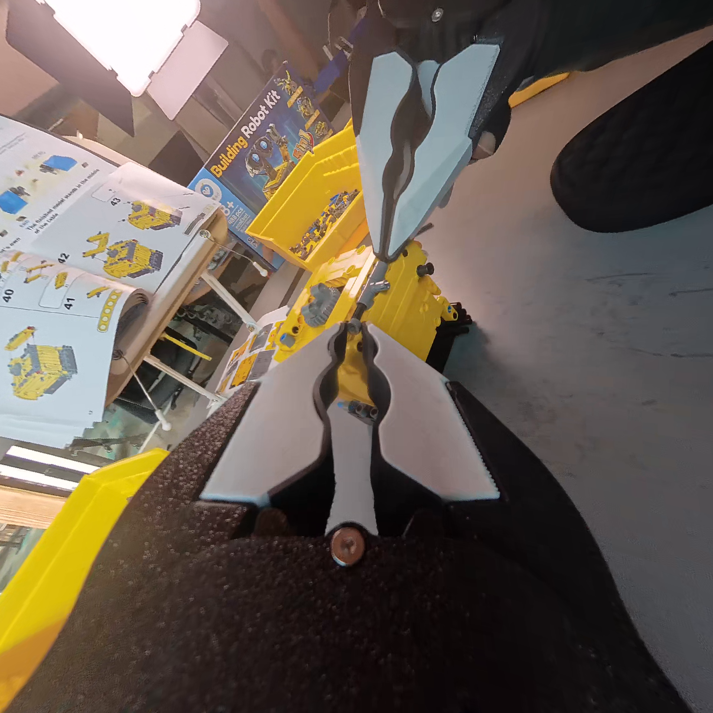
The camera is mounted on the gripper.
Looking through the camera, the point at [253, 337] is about 52.4cm away.
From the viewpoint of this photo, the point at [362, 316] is 15.5cm away.
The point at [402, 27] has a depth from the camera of 15.0cm.
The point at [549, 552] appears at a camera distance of 5.5cm.
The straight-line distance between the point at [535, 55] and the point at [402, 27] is 6.7cm.
